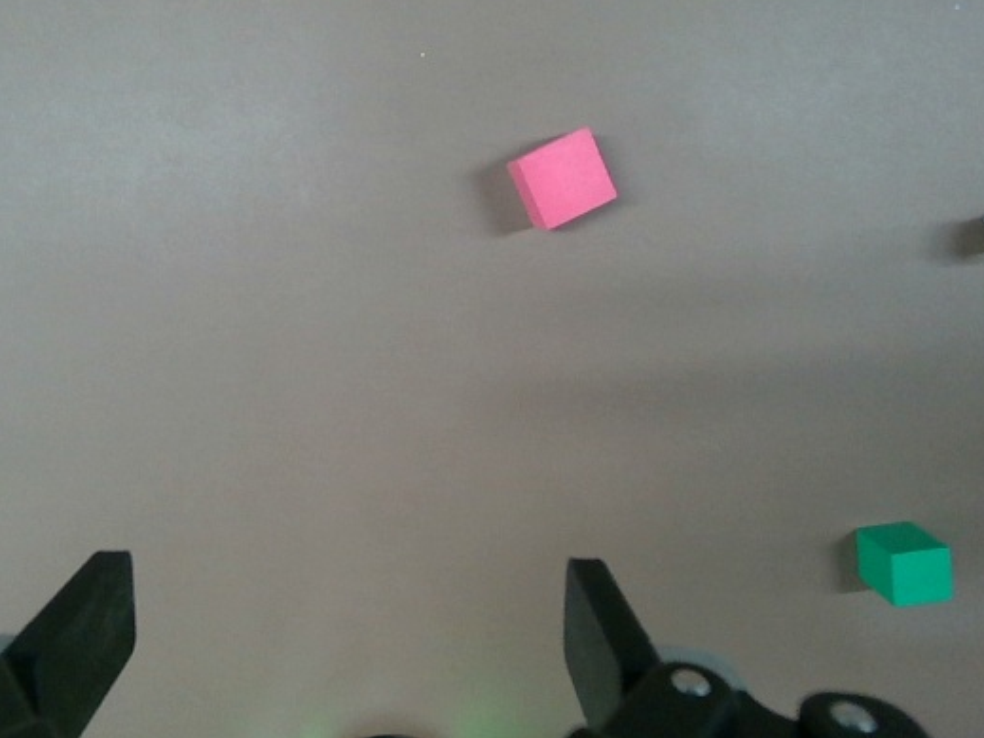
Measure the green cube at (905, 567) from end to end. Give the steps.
Actual span ≈ 7.0 cm
Endpoints: (900, 522), (909, 603)
Apparent span = sqrt((909 - 900)^2 + (603 - 522)^2) = 81 px
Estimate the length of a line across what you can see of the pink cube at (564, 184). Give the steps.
Actual span ≈ 5.8 cm
Endpoints: (547, 145), (578, 214)
Apparent span = sqrt((578 - 547)^2 + (214 - 145)^2) = 76 px
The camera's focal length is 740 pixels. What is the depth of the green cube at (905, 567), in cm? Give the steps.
Distance = focal length * actual span / apparent span = 740 * 7.0 / 81 = 64.0 cm
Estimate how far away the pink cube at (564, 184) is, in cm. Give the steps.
Distance = focal length * actual span / apparent span = 740 * 5.8 / 76 = 56.5 cm
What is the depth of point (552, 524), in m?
0.67
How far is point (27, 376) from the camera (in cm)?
65.5
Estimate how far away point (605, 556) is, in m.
0.67
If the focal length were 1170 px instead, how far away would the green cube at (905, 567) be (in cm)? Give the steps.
Distance = focal length * actual span / apparent span = 1170 * 7.0 / 81 = 101.1 cm
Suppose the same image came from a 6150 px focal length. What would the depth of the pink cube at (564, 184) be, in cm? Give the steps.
Distance = focal length * actual span / apparent span = 6150 * 5.8 / 76 = 469.3 cm
